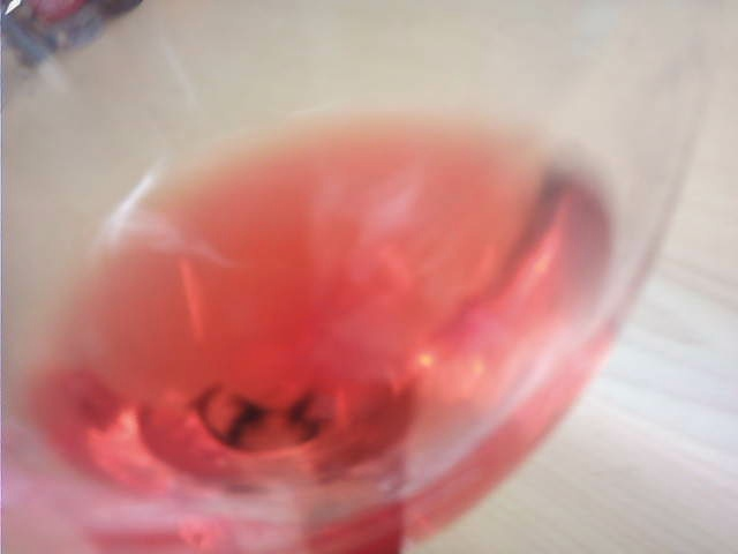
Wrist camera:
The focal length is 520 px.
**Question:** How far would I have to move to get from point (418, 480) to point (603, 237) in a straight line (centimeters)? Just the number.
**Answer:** 14.7

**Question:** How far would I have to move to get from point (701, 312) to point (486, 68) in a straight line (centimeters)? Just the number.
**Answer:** 23.7

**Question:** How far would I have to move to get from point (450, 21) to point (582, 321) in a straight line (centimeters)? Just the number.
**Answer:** 31.1

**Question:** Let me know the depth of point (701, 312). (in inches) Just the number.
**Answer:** 8.5

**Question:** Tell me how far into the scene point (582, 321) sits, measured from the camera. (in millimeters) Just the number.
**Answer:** 233

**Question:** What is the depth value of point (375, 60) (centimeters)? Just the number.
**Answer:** 43.2

